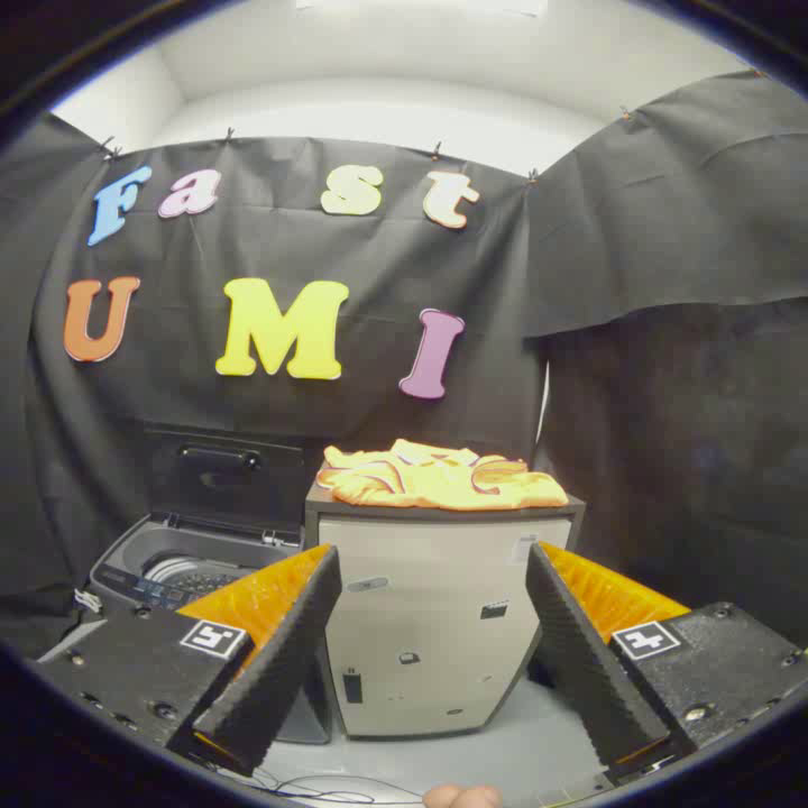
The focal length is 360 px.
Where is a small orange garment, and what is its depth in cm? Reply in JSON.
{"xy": [398, 489], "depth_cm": 43.3}
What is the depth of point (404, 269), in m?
0.985
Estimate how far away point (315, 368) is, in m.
0.932
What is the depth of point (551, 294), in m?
0.945
